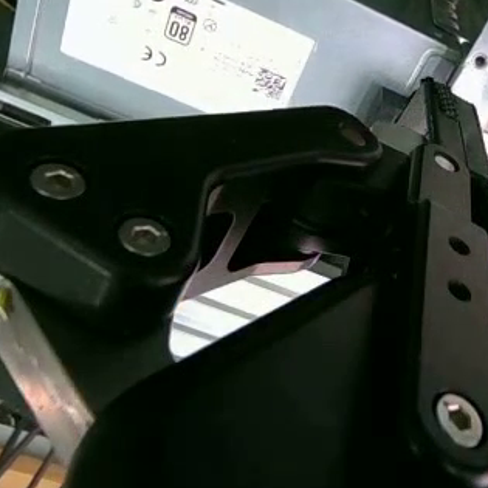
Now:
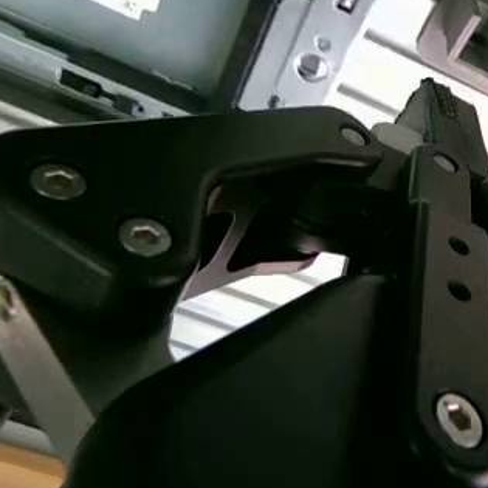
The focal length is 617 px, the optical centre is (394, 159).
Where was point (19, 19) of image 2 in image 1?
hidden
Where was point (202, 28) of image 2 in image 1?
hidden
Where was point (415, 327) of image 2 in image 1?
on the gripper
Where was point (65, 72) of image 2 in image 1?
hidden
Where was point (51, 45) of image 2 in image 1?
hidden
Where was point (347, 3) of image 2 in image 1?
hidden
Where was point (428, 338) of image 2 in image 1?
on the gripper
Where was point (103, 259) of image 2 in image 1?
on the gripper
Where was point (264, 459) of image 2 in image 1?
on the gripper
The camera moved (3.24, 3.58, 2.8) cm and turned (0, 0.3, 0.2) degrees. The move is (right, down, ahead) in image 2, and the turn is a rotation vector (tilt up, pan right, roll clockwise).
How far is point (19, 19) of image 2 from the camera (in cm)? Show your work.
In image 1: hidden, so can't triangulate
Depth ≈ 19.6 cm
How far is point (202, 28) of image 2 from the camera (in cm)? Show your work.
In image 1: hidden, so can't triangulate
Depth ≈ 19.7 cm
